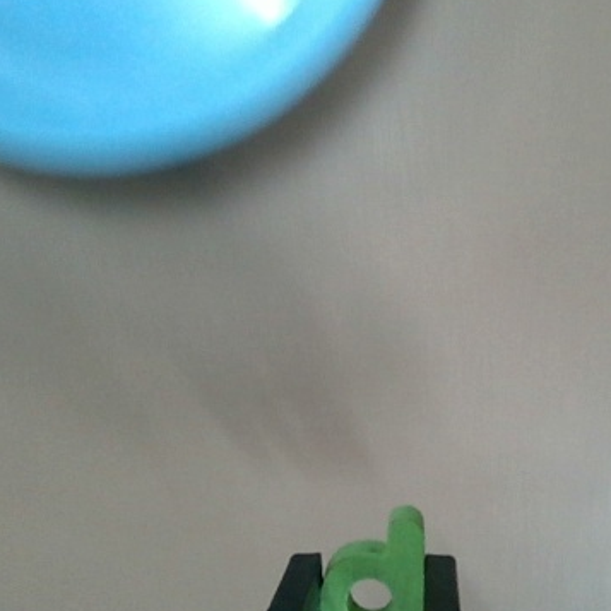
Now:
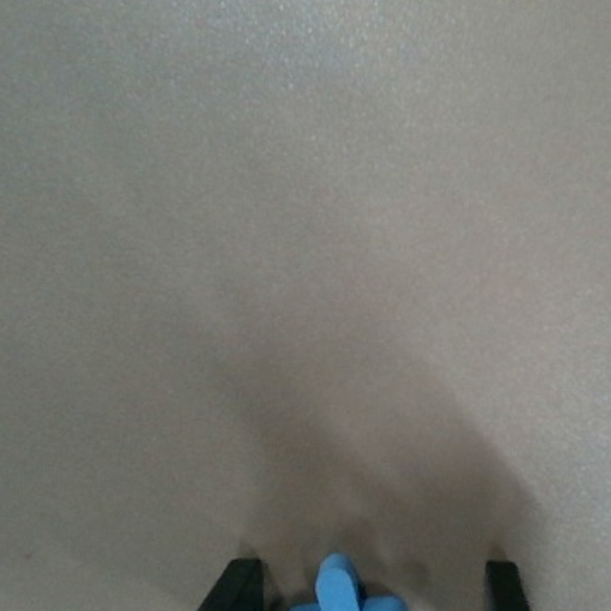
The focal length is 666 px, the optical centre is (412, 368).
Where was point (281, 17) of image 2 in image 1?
[220, 575]
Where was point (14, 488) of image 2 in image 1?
out of view
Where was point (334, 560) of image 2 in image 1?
out of view
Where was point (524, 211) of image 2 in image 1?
out of view
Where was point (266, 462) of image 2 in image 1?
out of view
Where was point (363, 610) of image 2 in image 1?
out of view
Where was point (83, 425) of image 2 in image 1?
out of view
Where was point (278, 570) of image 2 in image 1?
out of view
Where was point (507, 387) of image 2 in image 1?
out of view
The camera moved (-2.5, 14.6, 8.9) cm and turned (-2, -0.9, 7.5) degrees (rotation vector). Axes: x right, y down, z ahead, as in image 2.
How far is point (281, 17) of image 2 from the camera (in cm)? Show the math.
Match in image 1: (220, 575)
Lens distortion: small
Corrected for the turn = (220, 575) rotated by (2, 0.9, -7.5) degrees = (260, 571)
Shift in y = 571 - 17 = 554 px
Pixels from centre = 571 - 368 = 203 px
Depth = (focal length * move down - pixels from centre * move ahead) / shift = (666 * 14.6 - 203 * 8.9) / 554 = (9723.6 - 1806.7) / 554 = 7916.9 / 554 = 14.3 cm
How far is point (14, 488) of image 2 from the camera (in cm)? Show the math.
Match in image 1: out of view, so can't triangulate
Estimated depth: about 15.3 cm
